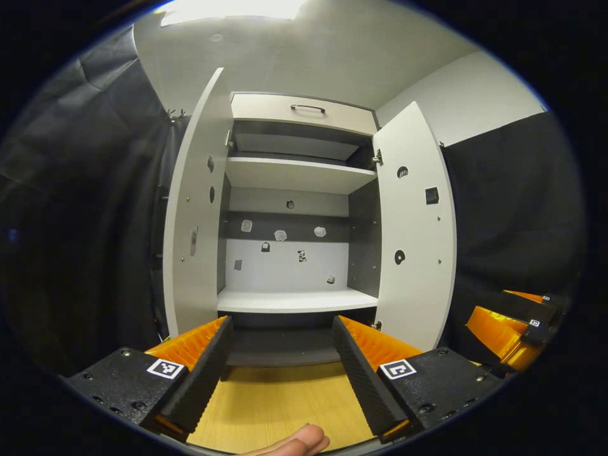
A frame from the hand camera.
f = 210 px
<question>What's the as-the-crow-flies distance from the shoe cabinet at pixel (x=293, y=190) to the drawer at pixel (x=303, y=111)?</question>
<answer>14.0 inches</answer>
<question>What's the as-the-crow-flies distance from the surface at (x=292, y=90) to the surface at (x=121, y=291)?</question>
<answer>87.1 inches</answer>
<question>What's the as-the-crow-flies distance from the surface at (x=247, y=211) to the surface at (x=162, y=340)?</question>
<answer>34.5 inches</answer>
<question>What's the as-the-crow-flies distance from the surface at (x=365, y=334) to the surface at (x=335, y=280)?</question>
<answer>28.6 inches</answer>
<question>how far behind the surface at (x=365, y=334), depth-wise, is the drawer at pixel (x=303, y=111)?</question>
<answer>16.9 inches</answer>
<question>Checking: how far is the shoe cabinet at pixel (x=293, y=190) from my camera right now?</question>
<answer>31.2 inches</answer>
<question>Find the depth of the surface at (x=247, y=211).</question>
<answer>29.6 inches</answer>
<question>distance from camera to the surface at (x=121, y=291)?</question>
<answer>19.4 inches</answer>
